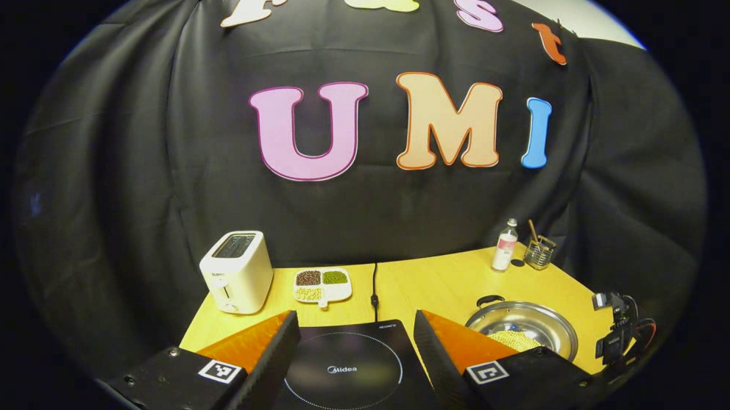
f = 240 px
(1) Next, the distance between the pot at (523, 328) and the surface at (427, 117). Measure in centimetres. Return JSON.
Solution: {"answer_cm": 62.2}
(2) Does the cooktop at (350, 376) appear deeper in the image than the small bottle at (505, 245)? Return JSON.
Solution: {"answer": false}
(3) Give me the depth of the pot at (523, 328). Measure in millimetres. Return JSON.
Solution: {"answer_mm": 357}
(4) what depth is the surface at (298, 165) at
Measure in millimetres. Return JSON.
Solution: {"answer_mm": 575}
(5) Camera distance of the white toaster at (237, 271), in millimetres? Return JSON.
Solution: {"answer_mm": 415}
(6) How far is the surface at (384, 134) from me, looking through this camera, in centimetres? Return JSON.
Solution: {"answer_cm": 57.2}
